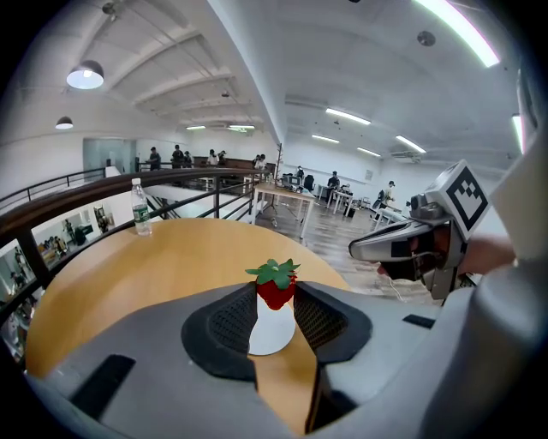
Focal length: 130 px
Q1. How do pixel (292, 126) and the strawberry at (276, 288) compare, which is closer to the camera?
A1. the strawberry at (276, 288)

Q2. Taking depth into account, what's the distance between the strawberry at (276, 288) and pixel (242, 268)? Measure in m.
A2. about 0.31 m

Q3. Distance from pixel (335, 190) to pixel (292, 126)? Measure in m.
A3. about 3.40 m

